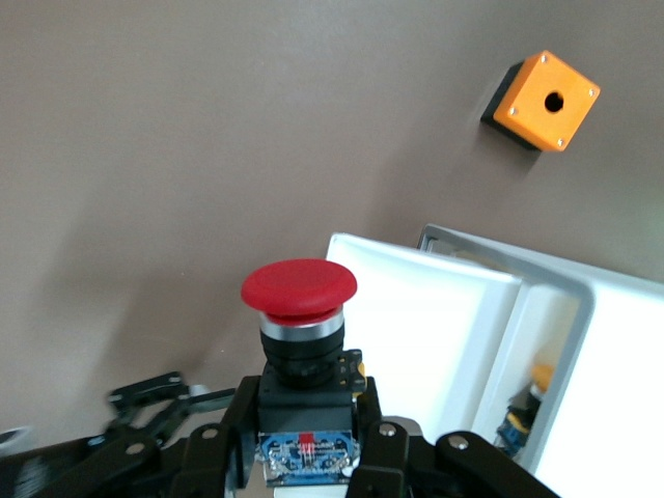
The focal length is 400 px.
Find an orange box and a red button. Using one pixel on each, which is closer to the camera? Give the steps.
Orange box: at (543, 101), depth ≈ 41.3 cm
Red button: at (296, 291), depth ≈ 13.1 cm
Compare the depths: 13.1 < 41.3
Answer: red button
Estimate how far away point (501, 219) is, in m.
0.51
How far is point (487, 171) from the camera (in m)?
0.49
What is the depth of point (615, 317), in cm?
23.7
